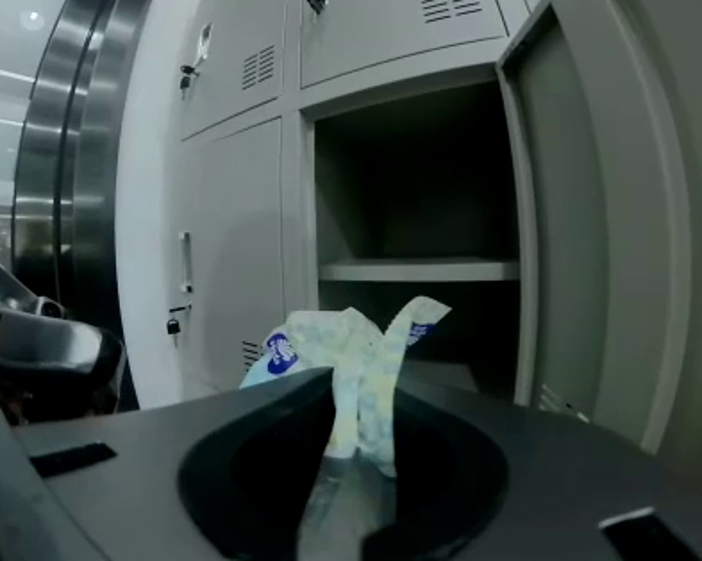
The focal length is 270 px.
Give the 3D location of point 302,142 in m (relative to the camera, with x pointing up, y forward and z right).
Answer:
(0.177, 0.315, -0.064)

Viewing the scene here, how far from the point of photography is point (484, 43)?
196 millimetres

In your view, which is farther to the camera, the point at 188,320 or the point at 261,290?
the point at 188,320

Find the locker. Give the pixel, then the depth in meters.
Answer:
(409, 184), 0.613 meters

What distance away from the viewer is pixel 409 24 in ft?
0.735

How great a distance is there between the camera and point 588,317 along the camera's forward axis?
6.23 inches

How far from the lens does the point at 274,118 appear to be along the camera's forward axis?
1.067ft

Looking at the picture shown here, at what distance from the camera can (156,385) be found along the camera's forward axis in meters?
0.481

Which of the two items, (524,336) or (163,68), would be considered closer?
(524,336)

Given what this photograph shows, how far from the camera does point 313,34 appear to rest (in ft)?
0.915

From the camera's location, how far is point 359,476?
4.00 inches

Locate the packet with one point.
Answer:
(347, 351)

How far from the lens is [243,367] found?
0.409 metres

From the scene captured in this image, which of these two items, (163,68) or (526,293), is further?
(163,68)

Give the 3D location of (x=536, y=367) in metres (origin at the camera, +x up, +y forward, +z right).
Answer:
(-0.090, 0.229, 0.177)

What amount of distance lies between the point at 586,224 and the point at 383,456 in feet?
0.630

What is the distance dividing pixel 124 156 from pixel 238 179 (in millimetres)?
277

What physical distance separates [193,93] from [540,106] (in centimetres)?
57.2

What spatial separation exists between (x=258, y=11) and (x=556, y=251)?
22.45 inches
